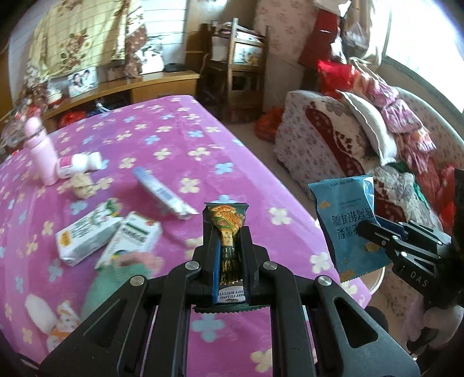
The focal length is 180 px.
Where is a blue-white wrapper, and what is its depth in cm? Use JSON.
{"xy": [162, 194], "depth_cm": 24.4}
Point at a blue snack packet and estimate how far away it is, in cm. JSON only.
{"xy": [345, 220], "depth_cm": 15.4}
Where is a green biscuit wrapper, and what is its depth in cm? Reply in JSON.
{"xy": [227, 217], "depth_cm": 12.1}
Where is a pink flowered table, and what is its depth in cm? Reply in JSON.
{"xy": [179, 130], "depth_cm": 45.5}
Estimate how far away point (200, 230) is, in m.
0.260
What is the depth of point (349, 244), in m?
0.150
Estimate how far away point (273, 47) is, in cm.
117.1
